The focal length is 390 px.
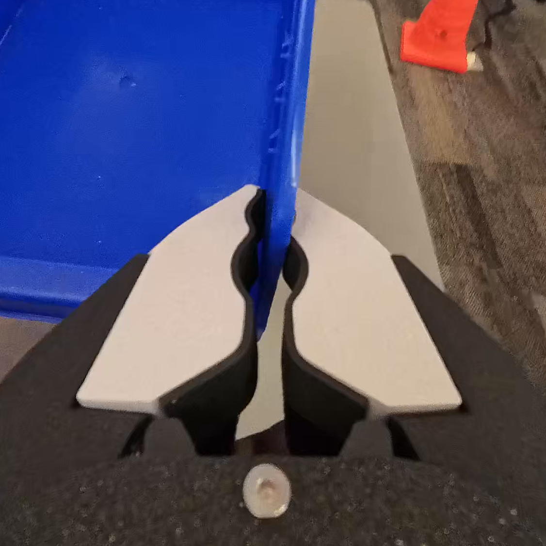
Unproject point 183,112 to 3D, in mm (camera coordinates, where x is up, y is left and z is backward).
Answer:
(97, 53, -224)

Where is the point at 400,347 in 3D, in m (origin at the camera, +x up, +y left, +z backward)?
(-0.013, -0.024, -0.075)

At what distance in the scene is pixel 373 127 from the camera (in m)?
0.408

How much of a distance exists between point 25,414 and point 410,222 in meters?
0.338

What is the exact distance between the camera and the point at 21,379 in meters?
0.069

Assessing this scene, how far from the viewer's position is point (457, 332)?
3.07 inches

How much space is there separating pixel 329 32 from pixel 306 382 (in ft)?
1.799

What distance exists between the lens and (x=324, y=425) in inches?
3.03

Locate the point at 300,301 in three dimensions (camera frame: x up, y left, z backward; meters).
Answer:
(-0.005, -0.006, -0.084)

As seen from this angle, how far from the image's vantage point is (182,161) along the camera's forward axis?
0.700 feet

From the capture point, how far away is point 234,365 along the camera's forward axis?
0.237 feet

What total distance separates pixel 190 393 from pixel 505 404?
5.2cm

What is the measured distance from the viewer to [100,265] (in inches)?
7.62

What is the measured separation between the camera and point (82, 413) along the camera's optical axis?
0.215 feet

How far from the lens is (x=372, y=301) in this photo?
0.084 meters
